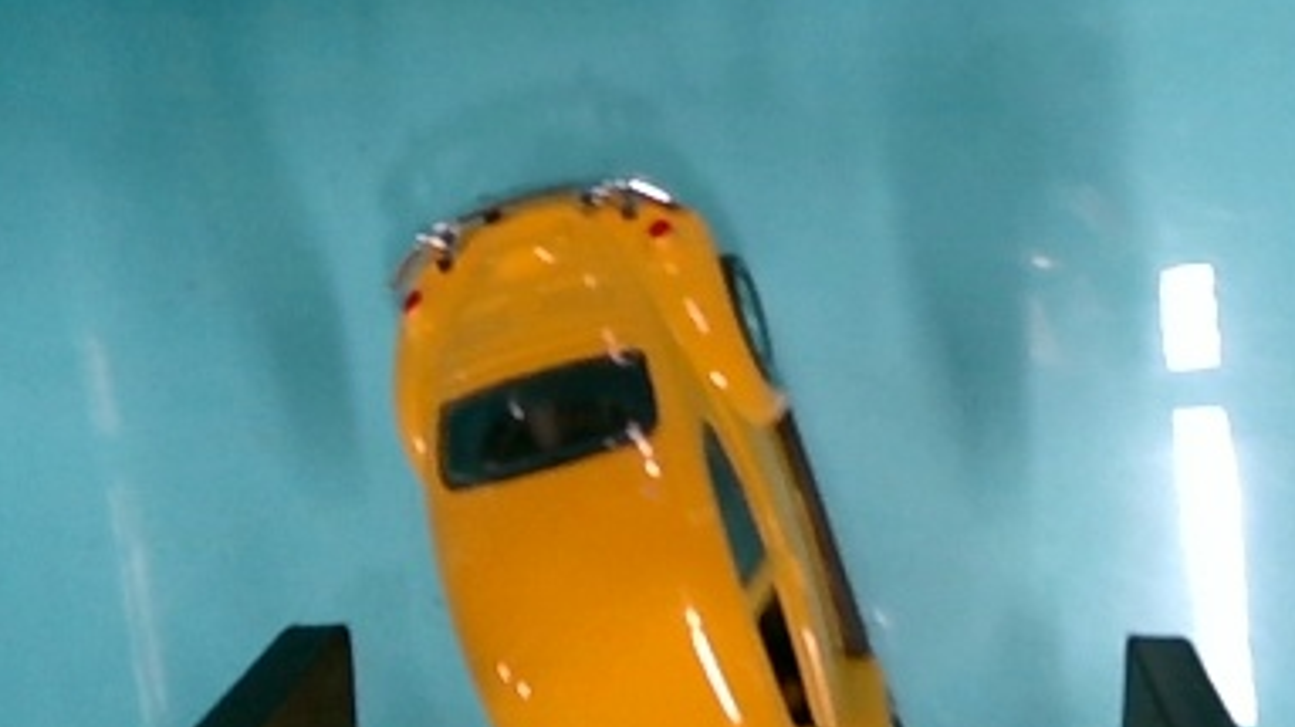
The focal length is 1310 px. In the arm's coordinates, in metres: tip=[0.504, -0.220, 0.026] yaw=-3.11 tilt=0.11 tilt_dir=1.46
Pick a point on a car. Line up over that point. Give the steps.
Car: pixel (644, 556)
Spot straight below the gripper: (750, 664)
Gap right in the picture ≈ -0.009 m
Gap up in the picture ≈ 0.024 m
Picture right, in the arm's axes = (cos(yaw), sin(yaw)) = (cos(-3.11), sin(-3.11)) = (-1.000, -0.032)
Picture up, in the arm's axes = (-sin(yaw), cos(yaw)) = (0.032, -1.000)
Move = gap right · picture right + gap up · picture up = -0.009 · (-1.000, -0.032) + 0.024 · (0.032, -1.000) = (0.010, -0.024) m
Goal = tip + move = (0.504, -0.220) + (0.010, -0.024) = (0.514, -0.244) m
Length of the move = √(0.010² + (-0.024)²) = 0.026 m
Lined up before the move (within 0.02 m)? 0.026 ≥ 0.02, so no
